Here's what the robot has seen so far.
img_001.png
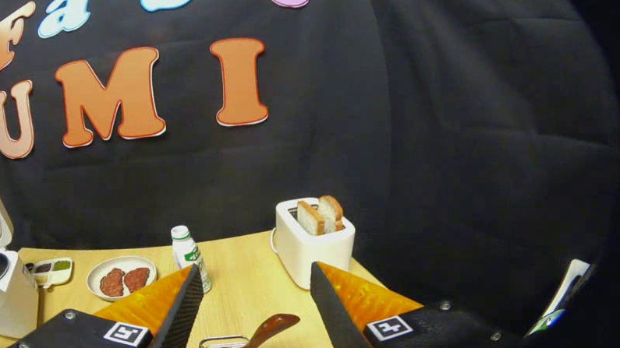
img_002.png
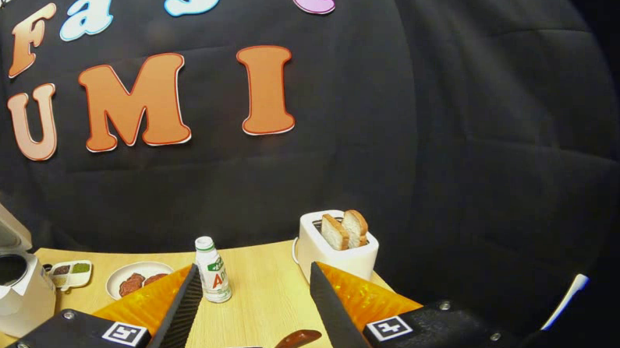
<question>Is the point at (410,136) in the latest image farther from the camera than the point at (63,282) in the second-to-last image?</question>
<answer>Yes.</answer>
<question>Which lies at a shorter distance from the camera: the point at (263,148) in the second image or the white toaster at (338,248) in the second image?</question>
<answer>white toaster at (338,248) in the second image</answer>
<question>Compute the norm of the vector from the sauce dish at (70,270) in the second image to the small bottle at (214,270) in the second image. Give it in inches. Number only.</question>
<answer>20.6</answer>
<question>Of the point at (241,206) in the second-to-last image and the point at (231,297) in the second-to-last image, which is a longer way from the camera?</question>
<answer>point at (241,206) in the second-to-last image</answer>
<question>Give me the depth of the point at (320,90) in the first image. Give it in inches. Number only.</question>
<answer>31.8</answer>
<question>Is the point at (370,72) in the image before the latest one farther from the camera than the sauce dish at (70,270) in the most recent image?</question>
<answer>Yes.</answer>
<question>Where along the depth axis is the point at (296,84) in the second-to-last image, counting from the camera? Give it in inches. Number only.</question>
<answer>29.9</answer>
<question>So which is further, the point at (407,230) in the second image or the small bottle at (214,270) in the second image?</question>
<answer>point at (407,230) in the second image</answer>
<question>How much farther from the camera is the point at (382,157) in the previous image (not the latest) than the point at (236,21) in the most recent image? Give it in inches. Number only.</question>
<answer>12.5</answer>
